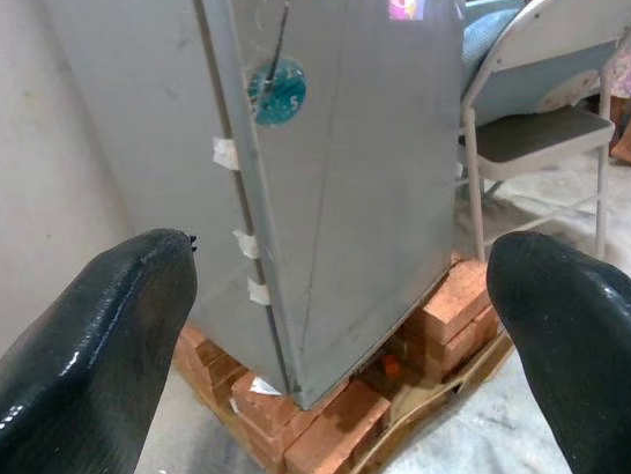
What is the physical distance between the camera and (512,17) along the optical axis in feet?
2.705

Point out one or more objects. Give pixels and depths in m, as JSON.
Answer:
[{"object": "fridge", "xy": [347, 121], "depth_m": 0.574}]

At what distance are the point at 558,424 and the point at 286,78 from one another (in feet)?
1.486

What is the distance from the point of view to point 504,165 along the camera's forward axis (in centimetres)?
97.6

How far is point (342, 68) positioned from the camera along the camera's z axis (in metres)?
0.538

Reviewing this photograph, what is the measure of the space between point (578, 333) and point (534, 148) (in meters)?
1.044

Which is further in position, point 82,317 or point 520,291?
point 520,291

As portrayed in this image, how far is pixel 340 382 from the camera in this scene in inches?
30.42

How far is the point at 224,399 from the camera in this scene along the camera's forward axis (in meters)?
0.962

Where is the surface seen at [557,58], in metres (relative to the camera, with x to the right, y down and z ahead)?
(0.498, -0.367, 0.953)

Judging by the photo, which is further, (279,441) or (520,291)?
(279,441)

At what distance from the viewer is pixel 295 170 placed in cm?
53.6

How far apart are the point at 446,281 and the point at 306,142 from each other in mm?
557

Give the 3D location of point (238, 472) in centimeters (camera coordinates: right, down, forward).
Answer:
(-14.4, 44.1, 88.9)

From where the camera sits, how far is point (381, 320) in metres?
0.816

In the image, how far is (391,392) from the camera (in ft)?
3.237

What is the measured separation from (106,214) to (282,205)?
526 millimetres

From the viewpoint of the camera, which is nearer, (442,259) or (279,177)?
(279,177)
